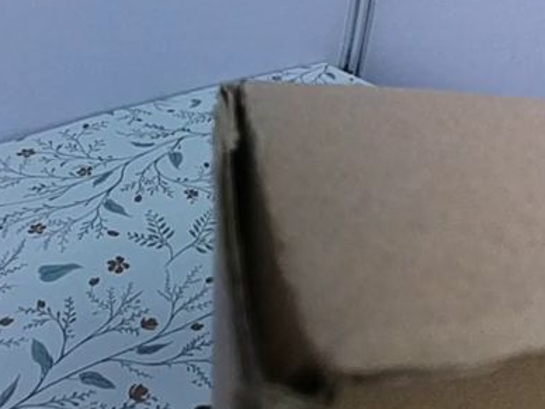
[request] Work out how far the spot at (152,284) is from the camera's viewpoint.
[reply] 32.8cm
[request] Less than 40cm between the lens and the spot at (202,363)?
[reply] yep
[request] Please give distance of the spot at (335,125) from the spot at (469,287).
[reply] 2.9cm
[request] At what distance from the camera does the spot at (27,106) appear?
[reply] 45.6cm
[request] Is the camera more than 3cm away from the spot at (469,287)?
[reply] yep
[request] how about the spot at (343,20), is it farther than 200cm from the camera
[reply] nope
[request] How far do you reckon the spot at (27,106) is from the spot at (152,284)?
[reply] 27.1cm
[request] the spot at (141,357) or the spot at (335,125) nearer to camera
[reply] the spot at (335,125)
